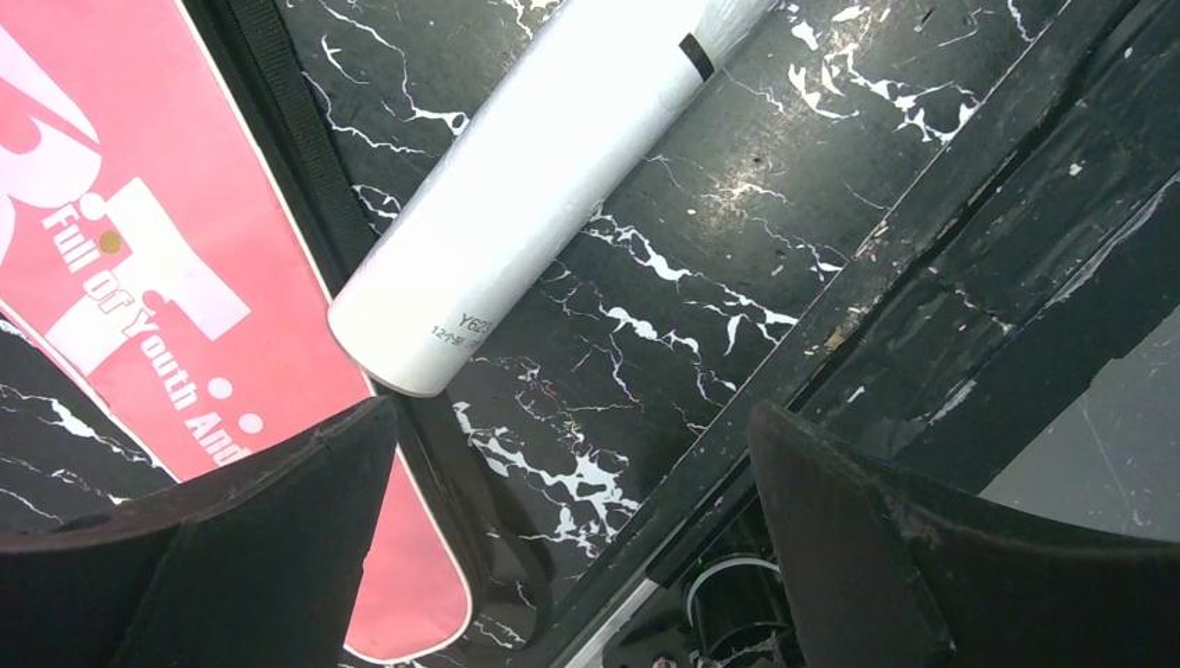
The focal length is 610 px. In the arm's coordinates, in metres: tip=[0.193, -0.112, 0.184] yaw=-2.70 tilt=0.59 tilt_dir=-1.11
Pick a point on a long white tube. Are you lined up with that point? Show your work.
Long white tube: at (608, 75)
Where the gripper would land: (580, 281)
Gap right in the image ~ 0.011 m
Gap up in the image ~ 0.090 m
Image right, in the arm's axes = (cos(yaw), sin(yaw)) = (cos(-2.70), sin(-2.70)) = (-0.904, -0.427)
Image up, in the arm's axes = (-sin(yaw), cos(yaw)) = (0.427, -0.904)
Move = gap right * image right + gap up * image up = 0.011 * (-0.904, -0.427) + 0.090 * (0.427, -0.904) = (0.028, -0.086) m
New position = tip + move = (0.193, -0.112) + (0.028, -0.086) = (0.221, -0.198) m
Length of the move = sqrt(0.028**2 + (-0.086)**2) = 0.090 m
Lined up (within 0.02 m)? 0.090 >= 0.02, so no
